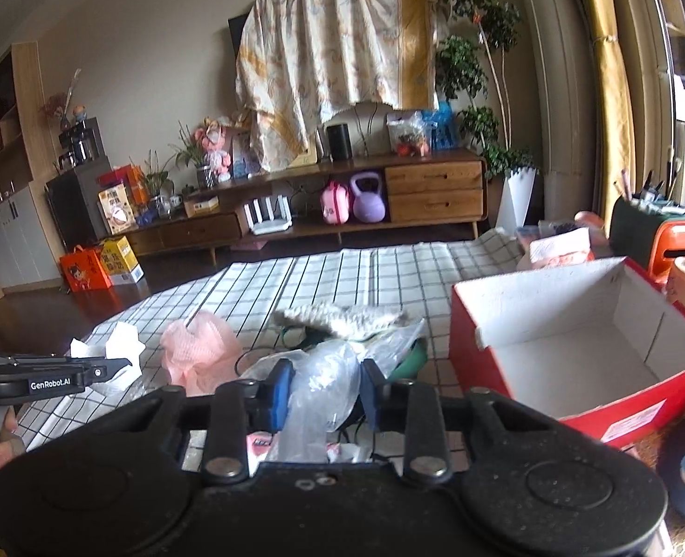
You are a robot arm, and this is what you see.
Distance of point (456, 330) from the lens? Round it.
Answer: 0.4 m
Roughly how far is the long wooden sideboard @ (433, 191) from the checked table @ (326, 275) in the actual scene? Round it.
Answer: 1.2 m
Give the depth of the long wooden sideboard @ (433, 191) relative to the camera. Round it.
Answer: 1.6 m
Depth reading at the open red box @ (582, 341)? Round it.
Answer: 0.4 m
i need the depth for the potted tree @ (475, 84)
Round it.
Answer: 1.4 m
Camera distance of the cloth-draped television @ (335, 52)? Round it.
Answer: 1.5 m
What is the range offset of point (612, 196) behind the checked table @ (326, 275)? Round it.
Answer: 0.5 m
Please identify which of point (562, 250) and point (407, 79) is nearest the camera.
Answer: point (562, 250)
